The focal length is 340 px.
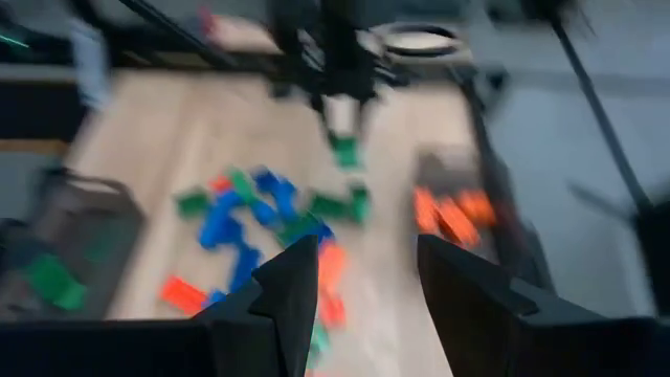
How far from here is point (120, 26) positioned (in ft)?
2.199

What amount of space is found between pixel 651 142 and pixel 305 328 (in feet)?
7.654

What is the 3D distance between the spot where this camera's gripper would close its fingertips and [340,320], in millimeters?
368

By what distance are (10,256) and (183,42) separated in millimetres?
451

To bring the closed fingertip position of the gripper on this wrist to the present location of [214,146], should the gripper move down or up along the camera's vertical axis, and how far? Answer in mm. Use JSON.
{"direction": "up", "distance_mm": 99}

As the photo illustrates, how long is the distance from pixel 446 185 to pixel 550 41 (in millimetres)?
2179

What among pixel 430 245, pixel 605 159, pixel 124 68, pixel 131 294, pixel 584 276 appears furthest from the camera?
pixel 605 159

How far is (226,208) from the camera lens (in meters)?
0.519

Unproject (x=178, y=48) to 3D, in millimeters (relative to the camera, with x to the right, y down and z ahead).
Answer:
(-333, -299, 707)

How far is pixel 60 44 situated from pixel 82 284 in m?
0.555

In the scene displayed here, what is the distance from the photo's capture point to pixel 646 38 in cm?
218.8

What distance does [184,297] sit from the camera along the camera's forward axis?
1.481 feet

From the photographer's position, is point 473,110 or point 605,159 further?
point 605,159

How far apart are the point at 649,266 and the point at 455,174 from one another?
1297mm

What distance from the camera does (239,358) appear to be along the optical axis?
0.041m

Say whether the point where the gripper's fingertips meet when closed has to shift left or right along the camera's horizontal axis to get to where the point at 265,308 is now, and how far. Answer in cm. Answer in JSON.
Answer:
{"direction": "left", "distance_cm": 2.3}

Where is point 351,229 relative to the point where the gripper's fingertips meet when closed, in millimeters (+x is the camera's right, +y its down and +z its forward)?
(12, 43, 423)

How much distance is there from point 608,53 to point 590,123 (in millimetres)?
676

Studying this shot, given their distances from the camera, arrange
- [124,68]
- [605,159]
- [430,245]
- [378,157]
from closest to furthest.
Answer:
[430,245]
[378,157]
[124,68]
[605,159]

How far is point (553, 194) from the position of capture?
1.549 m

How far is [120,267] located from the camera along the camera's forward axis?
48.1cm

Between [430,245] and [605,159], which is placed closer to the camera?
[430,245]

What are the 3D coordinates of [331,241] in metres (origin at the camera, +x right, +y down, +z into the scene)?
(-0.008, 0.076, 0.508)

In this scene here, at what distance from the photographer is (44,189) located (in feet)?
1.556

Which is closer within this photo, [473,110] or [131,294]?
[131,294]

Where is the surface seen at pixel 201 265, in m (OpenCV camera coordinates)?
(-0.198, 0.110, 0.494)

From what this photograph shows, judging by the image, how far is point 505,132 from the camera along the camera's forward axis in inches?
68.22
